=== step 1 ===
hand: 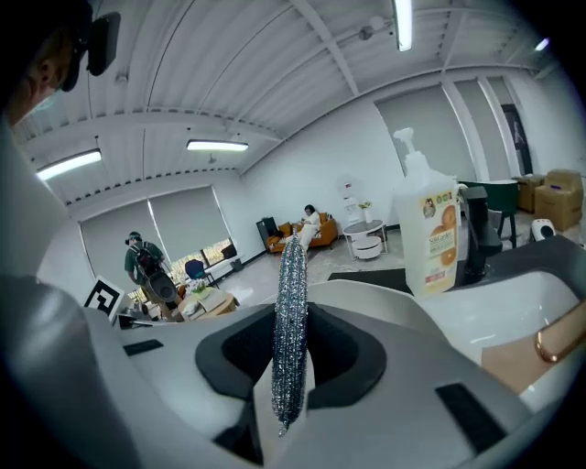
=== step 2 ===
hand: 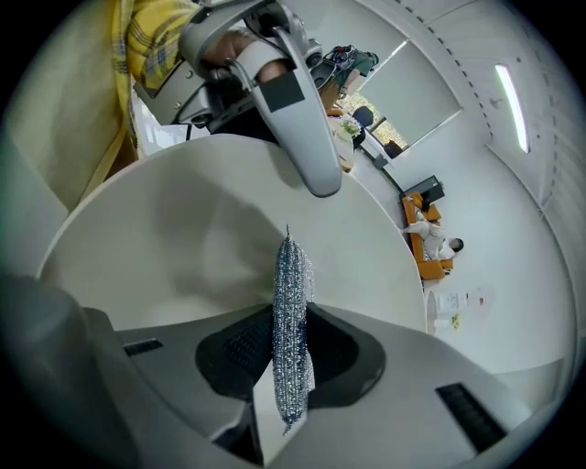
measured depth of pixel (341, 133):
1.0 meters
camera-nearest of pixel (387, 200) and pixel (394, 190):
Pixel (387, 200)
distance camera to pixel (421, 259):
1.6 meters
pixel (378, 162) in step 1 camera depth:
2.1 meters
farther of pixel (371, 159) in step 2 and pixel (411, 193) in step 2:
Pixel (371, 159) in step 2
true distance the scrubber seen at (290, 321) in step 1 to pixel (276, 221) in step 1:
3.8 meters
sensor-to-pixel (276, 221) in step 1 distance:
3.8 meters
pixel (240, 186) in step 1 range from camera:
3.8 meters
